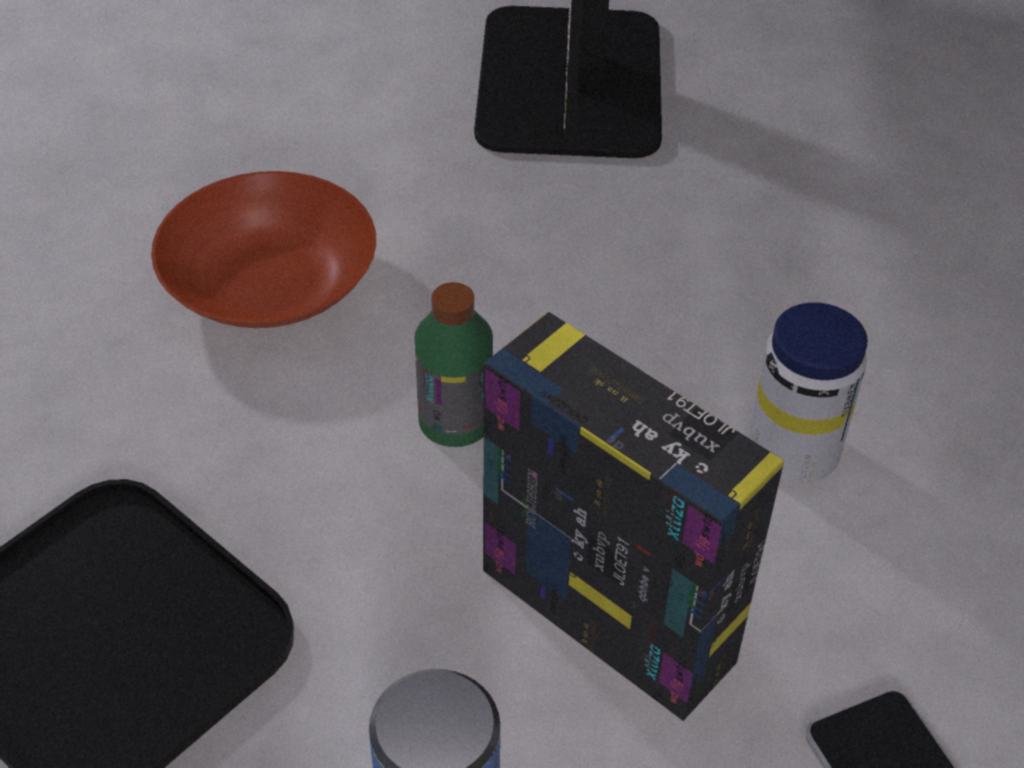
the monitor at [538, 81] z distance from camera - 140.8 centimetres
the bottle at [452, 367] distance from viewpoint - 105.7 centimetres
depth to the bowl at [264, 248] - 125.8 centimetres
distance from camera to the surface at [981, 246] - 127.8 centimetres
